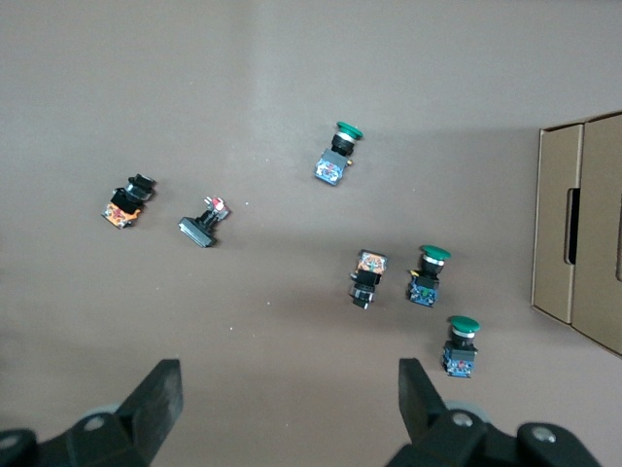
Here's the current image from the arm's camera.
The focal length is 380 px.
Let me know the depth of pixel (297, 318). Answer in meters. The depth is 0.538 m.
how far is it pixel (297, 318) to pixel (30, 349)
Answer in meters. Straight line: 0.407 m.
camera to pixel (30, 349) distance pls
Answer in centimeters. The camera is 56.0 cm from pixel (30, 349).
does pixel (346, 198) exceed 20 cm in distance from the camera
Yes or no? Yes.
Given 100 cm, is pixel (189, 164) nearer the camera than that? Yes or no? Yes.
